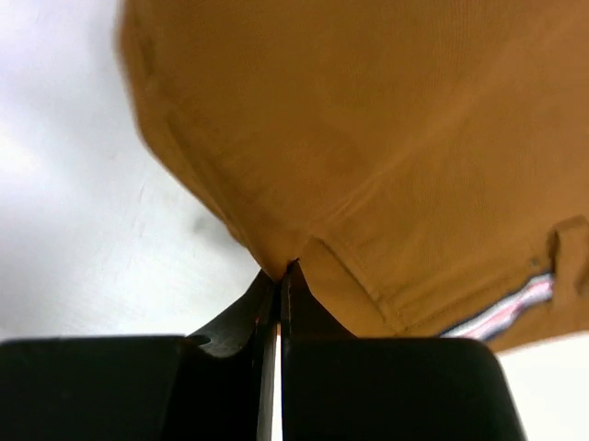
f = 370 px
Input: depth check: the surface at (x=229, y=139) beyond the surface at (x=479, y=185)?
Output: no
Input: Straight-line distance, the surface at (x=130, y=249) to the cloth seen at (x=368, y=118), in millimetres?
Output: around 111 mm
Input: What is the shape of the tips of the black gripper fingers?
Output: The finger tips taper to a narrow point where they meet.
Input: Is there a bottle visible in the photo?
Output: No, there is not.
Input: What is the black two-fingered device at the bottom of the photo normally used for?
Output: Gripping and holding objects
